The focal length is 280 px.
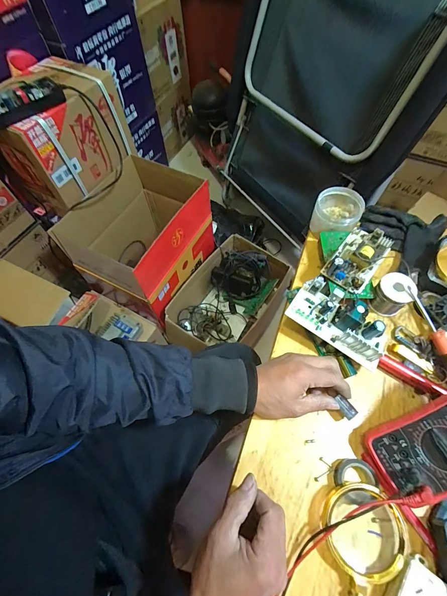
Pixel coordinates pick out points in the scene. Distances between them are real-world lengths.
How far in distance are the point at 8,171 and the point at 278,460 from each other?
0.96 meters

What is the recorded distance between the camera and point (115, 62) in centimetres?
92.0

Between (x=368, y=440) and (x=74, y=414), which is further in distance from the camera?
(x=368, y=440)

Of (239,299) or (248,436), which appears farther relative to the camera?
(239,299)

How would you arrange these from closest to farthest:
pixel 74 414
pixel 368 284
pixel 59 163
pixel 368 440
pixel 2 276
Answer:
pixel 74 414 → pixel 368 440 → pixel 368 284 → pixel 59 163 → pixel 2 276

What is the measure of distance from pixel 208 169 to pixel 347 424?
57.46 inches

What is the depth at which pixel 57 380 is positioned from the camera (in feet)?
0.93

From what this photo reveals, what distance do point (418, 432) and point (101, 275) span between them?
31.28 inches

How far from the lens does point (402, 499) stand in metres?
0.30

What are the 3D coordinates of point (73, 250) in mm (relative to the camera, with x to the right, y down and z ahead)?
(-423, -135, 791)

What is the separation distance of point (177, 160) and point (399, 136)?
1205 mm

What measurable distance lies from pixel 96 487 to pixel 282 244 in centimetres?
104.0

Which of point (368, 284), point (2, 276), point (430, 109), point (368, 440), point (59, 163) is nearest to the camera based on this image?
point (368, 440)

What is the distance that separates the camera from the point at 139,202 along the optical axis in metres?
0.96

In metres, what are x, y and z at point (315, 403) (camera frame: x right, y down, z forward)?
(0.119, 0.138, 0.366)

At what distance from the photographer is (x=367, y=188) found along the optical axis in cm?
68.4

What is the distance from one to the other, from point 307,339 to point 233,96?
3.350ft

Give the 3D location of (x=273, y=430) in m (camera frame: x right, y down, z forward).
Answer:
(0.069, 0.183, 0.390)

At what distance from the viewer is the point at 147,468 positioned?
43.5cm

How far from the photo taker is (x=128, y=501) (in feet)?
1.40

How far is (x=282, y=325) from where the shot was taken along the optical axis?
1.536 ft

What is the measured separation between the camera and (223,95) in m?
1.07

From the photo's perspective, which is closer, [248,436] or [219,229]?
[248,436]
